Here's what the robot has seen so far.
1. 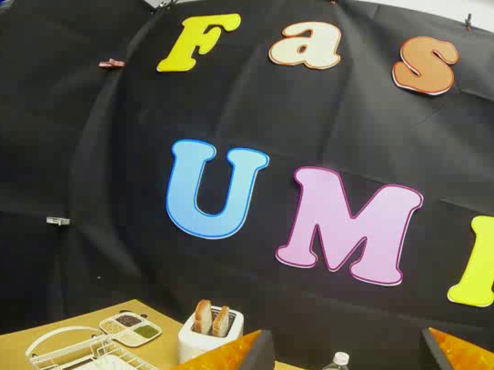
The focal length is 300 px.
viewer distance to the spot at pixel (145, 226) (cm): 96.7
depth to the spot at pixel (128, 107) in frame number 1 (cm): 106.0
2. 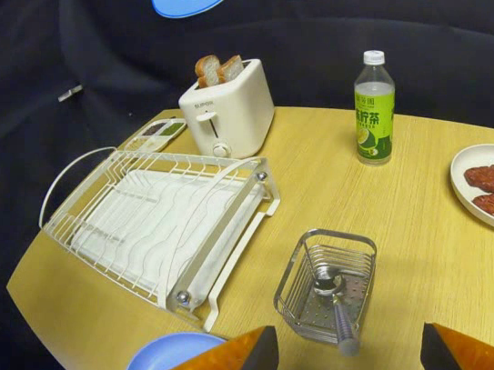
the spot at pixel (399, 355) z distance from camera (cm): 21.4
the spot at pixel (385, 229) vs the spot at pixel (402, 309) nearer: spot at pixel (402, 309)
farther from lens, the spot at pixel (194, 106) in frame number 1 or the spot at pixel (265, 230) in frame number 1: spot at pixel (194, 106) in frame number 1
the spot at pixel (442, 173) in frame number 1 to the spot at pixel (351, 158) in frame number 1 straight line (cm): 25.0
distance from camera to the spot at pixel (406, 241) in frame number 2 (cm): 32.0
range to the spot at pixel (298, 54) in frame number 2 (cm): 65.5
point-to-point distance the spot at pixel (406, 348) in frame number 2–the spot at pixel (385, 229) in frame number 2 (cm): 18.0
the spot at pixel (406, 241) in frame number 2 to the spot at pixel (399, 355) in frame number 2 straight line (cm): 16.5
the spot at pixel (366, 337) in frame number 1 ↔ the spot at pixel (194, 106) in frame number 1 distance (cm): 95.4
